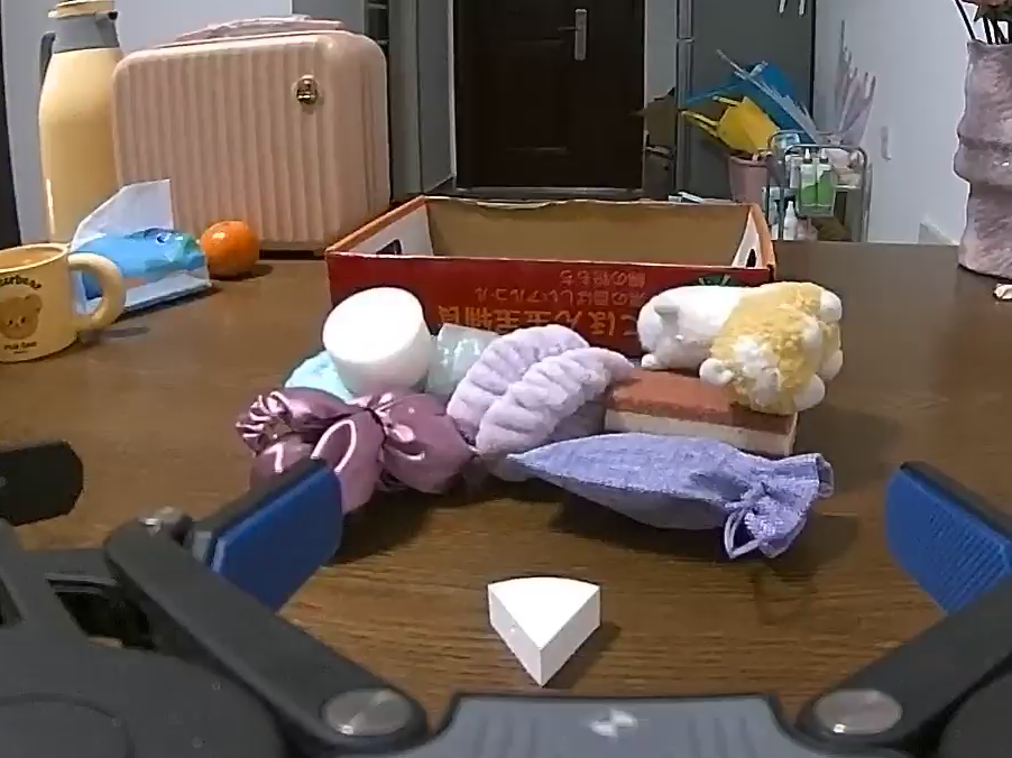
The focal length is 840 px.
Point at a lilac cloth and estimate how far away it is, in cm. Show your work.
Location: (667, 481)
Edges: (521, 470), (811, 510)
Apparent size = sqrt((811 - 521)**2 + (510 - 470)**2) = 293 px
Actual size ~ 13.2 cm
Distance from the camera = focal length * actual size / apparent size = 840 * 13.2 / 293 = 37.8 cm
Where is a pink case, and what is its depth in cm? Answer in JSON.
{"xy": [261, 122], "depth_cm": 81.0}
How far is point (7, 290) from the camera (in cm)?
53.4
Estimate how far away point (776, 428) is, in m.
0.418
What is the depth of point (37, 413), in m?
0.472
